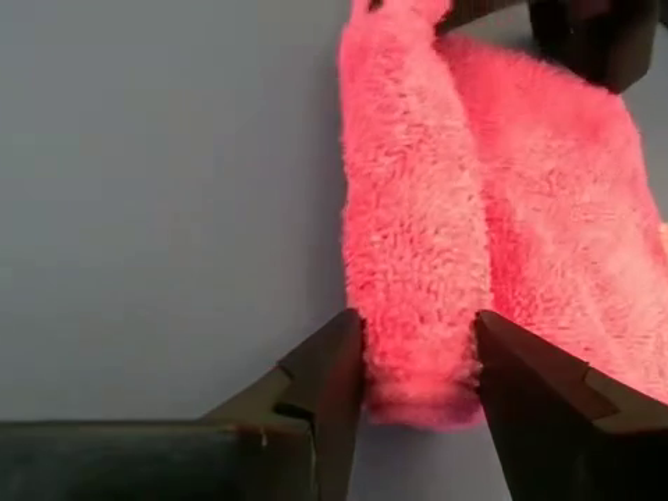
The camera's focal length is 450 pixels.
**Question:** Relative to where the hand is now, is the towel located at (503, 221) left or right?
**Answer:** right

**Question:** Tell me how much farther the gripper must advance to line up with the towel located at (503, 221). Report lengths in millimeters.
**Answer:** 56 millimeters

